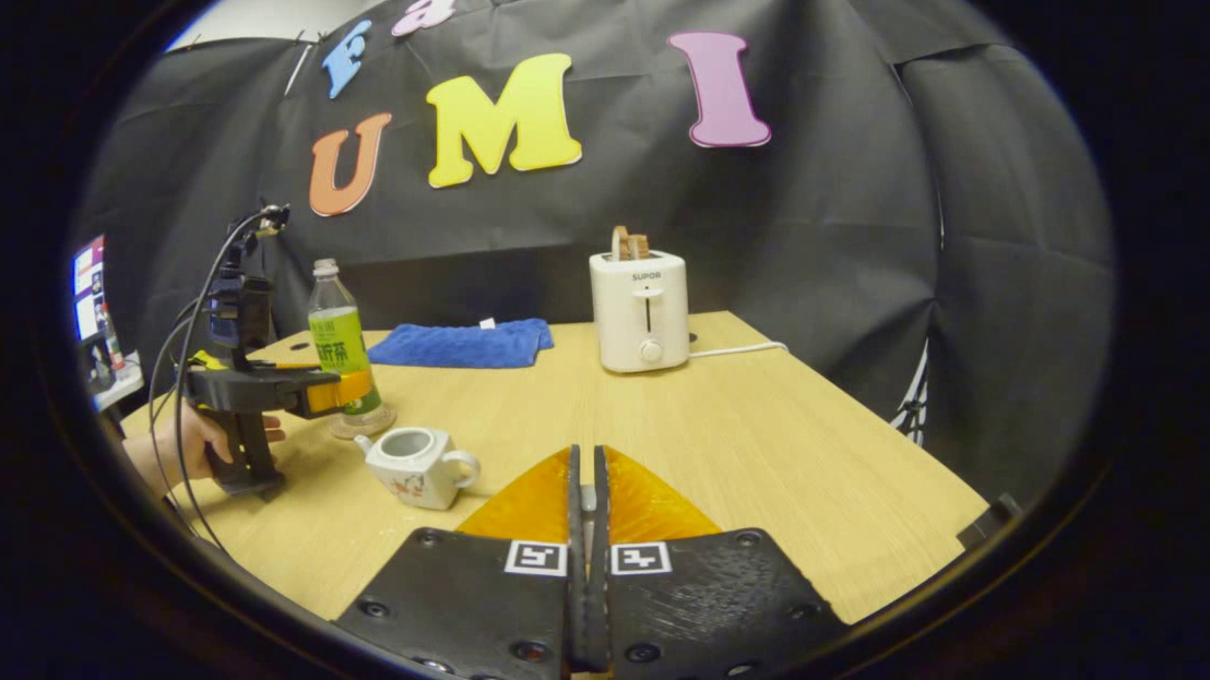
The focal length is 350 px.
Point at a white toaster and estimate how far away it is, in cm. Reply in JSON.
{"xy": [639, 285], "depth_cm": 42.8}
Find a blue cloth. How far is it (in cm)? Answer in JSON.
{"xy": [470, 348], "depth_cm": 57.1}
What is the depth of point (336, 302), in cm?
29.1
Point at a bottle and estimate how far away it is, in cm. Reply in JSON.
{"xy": [333, 318], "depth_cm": 28.3}
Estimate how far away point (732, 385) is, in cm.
38.8
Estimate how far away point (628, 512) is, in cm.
8.8
